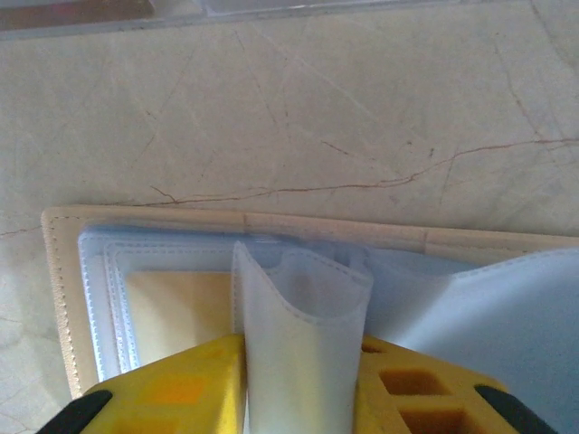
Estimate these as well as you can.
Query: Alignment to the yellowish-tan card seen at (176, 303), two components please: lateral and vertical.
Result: left 3.0 cm; up 1.2 cm
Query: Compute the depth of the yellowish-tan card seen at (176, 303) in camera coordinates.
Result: about 9.2 cm
